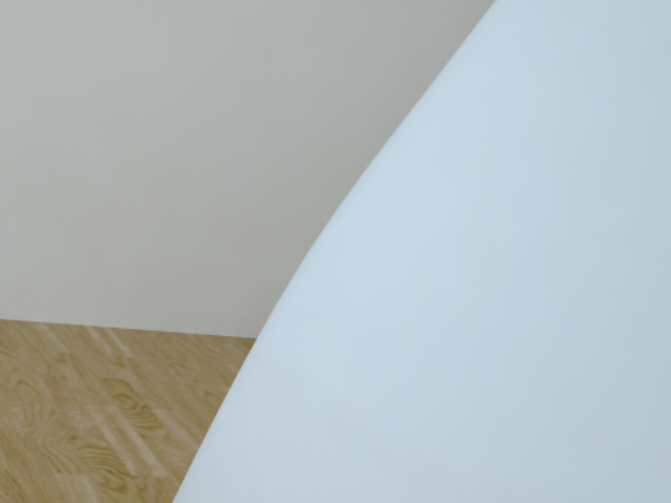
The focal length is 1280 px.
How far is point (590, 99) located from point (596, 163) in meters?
0.02

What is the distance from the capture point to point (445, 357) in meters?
0.41

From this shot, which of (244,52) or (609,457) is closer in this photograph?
(609,457)

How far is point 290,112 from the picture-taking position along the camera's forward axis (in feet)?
12.4

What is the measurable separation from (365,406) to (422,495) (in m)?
0.04

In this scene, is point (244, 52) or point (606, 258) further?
point (244, 52)

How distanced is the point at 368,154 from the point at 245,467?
3439mm

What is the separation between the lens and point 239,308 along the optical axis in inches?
150

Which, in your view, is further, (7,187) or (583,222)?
(7,187)

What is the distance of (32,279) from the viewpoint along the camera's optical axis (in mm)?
3568

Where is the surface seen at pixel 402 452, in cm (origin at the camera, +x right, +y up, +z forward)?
(2, -6, 42)

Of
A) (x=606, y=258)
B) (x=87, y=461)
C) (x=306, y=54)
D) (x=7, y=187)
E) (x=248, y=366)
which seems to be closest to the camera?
(x=606, y=258)

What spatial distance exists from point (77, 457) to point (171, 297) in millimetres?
1250

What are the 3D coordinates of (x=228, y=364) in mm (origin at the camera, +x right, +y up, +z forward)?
(-290, -304, 3475)

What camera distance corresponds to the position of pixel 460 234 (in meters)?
0.43

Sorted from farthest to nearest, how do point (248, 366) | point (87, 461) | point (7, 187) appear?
point (7, 187) > point (87, 461) > point (248, 366)

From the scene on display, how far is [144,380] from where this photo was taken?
316cm

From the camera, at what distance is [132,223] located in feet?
12.0

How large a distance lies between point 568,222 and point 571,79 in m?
0.05

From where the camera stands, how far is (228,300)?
3802 mm

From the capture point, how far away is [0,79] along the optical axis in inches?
135

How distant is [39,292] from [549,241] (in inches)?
131

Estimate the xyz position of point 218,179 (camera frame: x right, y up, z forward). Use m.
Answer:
(-0.34, 0.21, 3.72)
